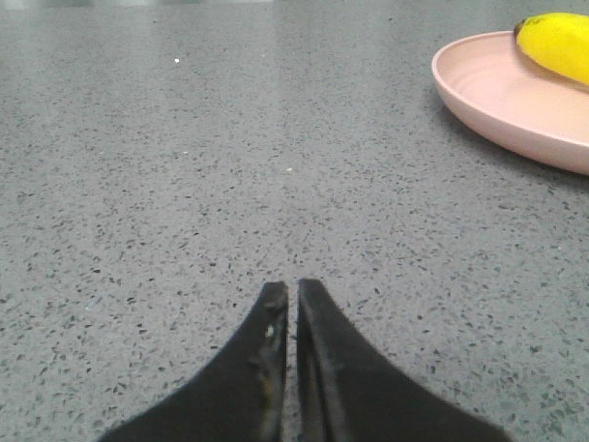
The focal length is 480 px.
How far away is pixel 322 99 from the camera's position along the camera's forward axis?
33.4 centimetres

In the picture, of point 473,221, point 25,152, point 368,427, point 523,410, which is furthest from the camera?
point 25,152

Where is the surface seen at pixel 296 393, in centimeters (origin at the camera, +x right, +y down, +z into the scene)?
(0.1, 5.4, 15.2)

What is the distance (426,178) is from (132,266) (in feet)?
0.49

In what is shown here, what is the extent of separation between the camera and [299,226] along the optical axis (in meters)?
0.22

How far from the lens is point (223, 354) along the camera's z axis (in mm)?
79

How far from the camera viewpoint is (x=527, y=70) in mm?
349

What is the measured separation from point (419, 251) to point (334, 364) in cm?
13.4

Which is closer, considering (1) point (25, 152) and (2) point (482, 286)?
(2) point (482, 286)

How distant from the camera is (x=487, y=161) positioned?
0.26 m

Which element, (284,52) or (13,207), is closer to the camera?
(13,207)

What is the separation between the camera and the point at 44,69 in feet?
1.28

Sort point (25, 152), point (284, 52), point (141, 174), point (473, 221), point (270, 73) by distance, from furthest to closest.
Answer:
1. point (284, 52)
2. point (270, 73)
3. point (25, 152)
4. point (141, 174)
5. point (473, 221)

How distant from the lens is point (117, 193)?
0.24 meters

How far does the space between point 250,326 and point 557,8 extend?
0.59 metres

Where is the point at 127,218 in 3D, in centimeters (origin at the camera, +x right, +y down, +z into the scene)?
(-7.8, -0.1, 22.3)

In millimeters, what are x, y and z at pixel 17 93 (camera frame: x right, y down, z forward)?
(-203, -94, 348)

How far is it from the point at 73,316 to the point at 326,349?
12.9 cm

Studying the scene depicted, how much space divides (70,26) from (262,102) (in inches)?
11.57

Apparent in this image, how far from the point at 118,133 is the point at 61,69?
0.15 meters

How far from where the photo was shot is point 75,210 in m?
0.23

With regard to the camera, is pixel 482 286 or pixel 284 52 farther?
pixel 284 52

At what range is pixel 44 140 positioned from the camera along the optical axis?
0.29 m
